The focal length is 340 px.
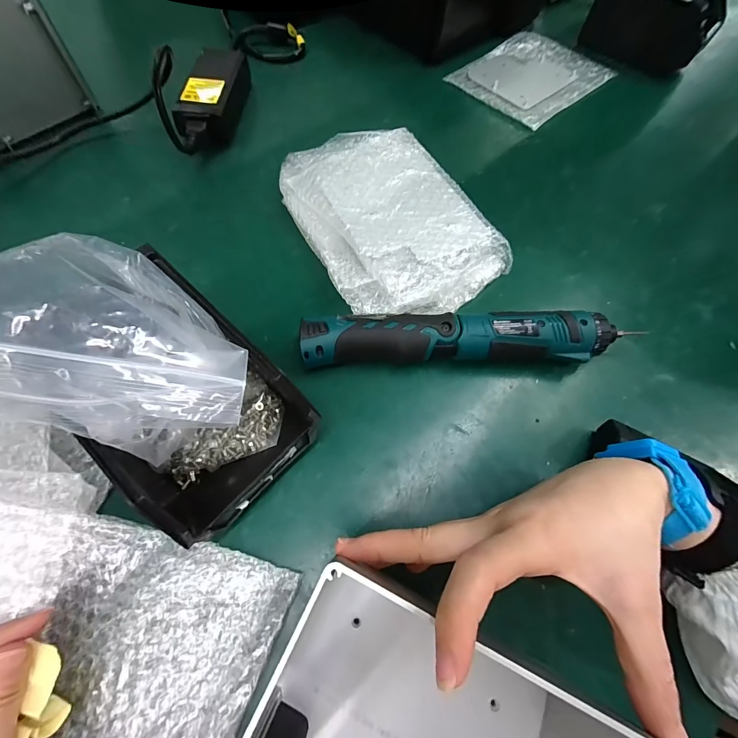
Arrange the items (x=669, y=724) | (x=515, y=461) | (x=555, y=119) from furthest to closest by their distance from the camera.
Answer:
1. (x=555, y=119)
2. (x=515, y=461)
3. (x=669, y=724)

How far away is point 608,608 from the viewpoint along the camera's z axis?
15.0 centimetres

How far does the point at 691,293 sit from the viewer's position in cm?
34.3

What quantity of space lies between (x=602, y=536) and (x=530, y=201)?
1.174 ft

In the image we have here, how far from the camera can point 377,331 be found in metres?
0.27

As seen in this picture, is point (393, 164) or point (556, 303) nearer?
point (556, 303)

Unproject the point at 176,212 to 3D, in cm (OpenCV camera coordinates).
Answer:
(-20.4, -16.6, 36.2)

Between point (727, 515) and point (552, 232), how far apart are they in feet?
0.98

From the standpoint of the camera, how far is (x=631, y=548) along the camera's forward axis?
0.520ft

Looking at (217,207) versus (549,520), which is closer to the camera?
(549,520)

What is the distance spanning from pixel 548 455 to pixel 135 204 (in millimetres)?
466

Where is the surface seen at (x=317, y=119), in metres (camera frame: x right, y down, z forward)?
(-0.069, -0.333, 0.457)

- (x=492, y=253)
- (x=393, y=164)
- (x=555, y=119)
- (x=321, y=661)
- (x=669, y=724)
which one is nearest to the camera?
(x=669, y=724)

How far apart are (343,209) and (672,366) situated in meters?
0.33

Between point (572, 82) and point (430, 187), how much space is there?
1.150ft

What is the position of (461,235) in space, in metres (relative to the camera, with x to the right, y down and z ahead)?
(0.089, -0.129, 0.330)

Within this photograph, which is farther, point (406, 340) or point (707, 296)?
point (707, 296)

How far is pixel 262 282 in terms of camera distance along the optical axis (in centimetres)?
33.4

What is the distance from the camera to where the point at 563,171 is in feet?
1.36

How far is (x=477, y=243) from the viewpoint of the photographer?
1.073 feet

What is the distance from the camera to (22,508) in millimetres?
198

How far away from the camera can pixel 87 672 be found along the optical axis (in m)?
0.20

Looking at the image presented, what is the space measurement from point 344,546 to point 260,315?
0.22m
